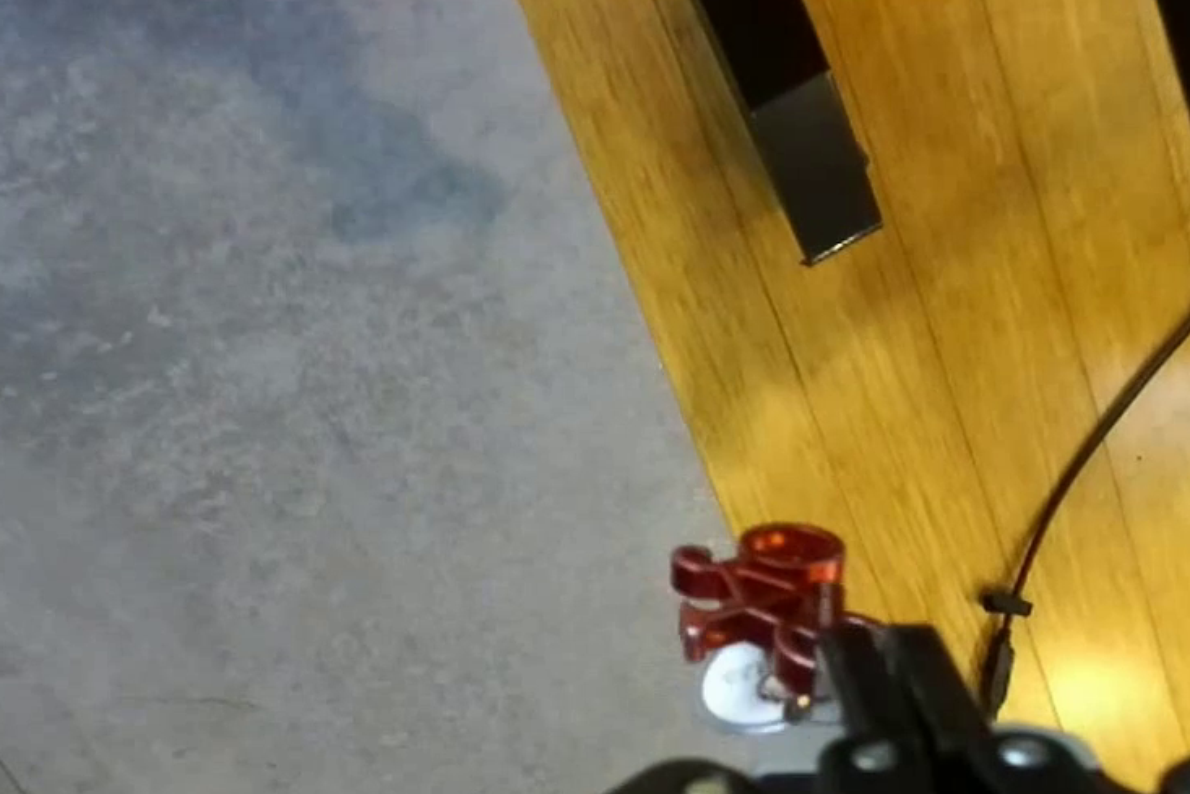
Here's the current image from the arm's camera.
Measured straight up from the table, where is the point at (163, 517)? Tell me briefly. It's 0.000 m up.
